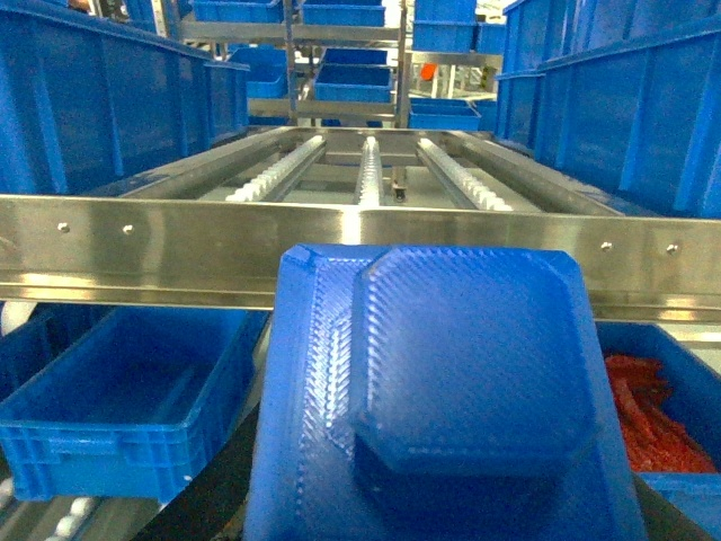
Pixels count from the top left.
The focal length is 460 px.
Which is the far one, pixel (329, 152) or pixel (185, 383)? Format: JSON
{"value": "pixel (329, 152)"}
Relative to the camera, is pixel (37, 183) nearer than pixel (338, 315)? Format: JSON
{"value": false}
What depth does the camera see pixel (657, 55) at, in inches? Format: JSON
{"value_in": 17.5}
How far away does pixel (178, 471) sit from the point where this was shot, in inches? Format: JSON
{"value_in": 28.1}
